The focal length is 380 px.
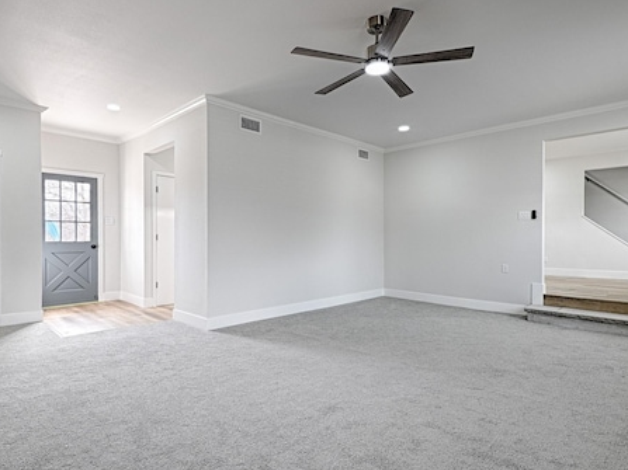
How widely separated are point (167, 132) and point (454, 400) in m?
4.97

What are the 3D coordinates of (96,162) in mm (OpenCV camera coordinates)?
(-3790, -1272, 6494)

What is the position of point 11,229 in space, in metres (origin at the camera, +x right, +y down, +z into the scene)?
(-3.90, -0.07, 4.79)

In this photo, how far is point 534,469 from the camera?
6.13 ft

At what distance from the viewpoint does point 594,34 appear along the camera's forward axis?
10.5 ft

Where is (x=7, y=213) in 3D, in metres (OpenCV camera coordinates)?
(-3.93, -0.27, 4.77)

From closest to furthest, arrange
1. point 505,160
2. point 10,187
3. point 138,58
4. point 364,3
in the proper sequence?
point 364,3 → point 138,58 → point 10,187 → point 505,160

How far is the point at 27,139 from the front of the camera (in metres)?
4.93

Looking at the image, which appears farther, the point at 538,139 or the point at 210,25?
the point at 538,139

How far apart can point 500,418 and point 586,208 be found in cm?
826

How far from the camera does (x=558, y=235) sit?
7.86 m

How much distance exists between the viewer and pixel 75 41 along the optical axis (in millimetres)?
3265

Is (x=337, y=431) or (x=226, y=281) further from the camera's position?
(x=226, y=281)

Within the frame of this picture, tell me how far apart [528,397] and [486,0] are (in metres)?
2.86

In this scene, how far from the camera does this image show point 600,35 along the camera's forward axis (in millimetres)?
3215

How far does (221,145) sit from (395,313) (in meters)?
3.45

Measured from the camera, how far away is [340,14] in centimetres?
287

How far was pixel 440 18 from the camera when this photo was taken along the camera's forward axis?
2.94 meters

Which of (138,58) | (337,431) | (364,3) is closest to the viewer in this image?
(337,431)

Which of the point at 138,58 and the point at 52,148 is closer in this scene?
the point at 138,58

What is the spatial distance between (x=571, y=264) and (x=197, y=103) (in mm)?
7657

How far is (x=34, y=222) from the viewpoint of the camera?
4949 millimetres

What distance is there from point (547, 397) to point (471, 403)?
59cm
